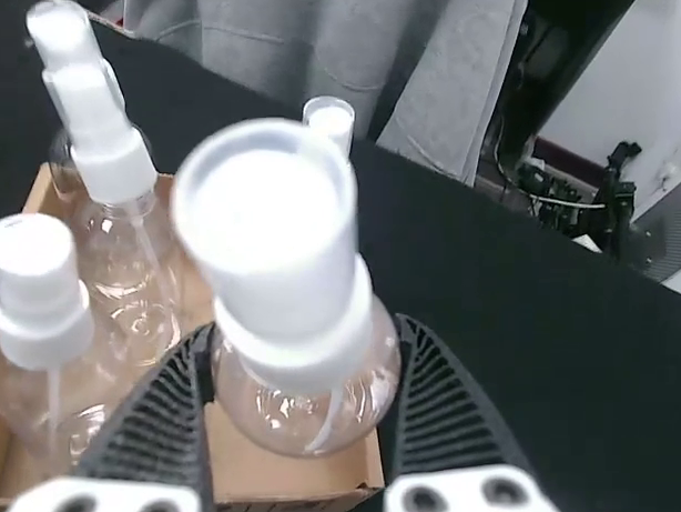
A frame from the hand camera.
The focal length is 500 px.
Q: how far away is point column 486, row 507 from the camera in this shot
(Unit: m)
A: 0.075 m
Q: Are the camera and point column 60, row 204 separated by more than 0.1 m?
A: yep
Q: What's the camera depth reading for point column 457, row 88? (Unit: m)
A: 0.433 m
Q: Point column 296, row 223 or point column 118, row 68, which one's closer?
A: point column 296, row 223
